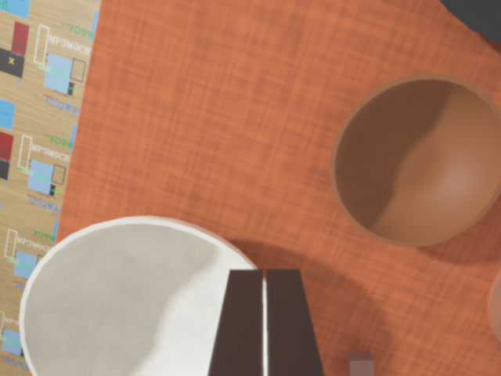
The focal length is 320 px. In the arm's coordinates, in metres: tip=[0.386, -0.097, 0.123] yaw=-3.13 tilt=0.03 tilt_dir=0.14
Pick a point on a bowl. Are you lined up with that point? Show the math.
Bowl: at (418, 160)
Spot straight below the gripper: (268, 207)
Offset right in the image ≈ 0.095 m
Offset up in the image ≈ 0.033 m
Image right, in the arm's axes = (cos(yaw), sin(yaw)) = (cos(-3.13), sin(-3.13)) = (-1.000, -0.012)
Image up, in the arm's axes = (-sin(yaw), cos(yaw)) = (0.012, -1.000)
Move = offset right · image right + offset up · image up = 0.095 · (-1.000, -0.012) + 0.033 · (0.012, -1.000) = (-0.095, -0.034) m
Target = tip + move = (0.386, -0.097) + (-0.095, -0.034) = (0.291, -0.131) m
Distance to move = √((-0.095)² + (-0.034)²) = 0.101 m
Lined up (within 0.02 m)? 0.101 ≥ 0.02, so no
